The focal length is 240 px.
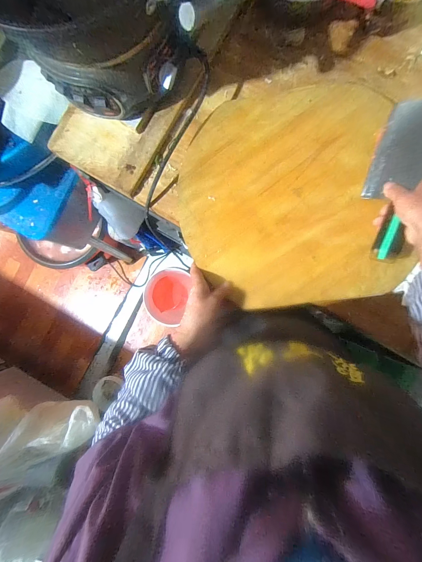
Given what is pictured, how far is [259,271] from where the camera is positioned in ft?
1.319

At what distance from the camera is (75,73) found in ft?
1.105

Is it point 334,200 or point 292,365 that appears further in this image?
point 334,200

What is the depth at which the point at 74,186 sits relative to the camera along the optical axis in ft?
1.882

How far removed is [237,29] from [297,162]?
0.812 feet

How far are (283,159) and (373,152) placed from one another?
146mm

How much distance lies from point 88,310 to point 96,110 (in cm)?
94.5

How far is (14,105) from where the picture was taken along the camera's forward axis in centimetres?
43.6

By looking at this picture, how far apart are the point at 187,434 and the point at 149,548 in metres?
0.072

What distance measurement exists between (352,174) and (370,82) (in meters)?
0.164

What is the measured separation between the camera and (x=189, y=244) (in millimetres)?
403

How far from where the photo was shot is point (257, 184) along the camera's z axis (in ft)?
1.341

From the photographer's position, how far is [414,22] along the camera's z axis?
1.328 feet

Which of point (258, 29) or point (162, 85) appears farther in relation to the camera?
point (258, 29)

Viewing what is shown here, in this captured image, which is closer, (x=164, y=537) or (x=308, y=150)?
(x=164, y=537)

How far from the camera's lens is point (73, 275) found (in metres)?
1.132

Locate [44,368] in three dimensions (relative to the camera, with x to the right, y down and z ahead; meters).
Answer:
(-0.774, 0.411, 1.073)

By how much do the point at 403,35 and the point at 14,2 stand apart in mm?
571

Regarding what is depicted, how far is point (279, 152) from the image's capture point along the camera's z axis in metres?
0.411

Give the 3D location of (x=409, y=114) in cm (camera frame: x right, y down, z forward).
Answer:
(31.0, -26.0, 38.2)

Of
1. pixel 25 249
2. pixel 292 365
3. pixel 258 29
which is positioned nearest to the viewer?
pixel 292 365

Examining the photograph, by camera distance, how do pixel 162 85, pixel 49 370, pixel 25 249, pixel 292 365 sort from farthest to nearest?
pixel 49 370
pixel 25 249
pixel 162 85
pixel 292 365

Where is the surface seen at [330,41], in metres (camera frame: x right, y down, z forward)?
(0.206, -0.413, 0.424)
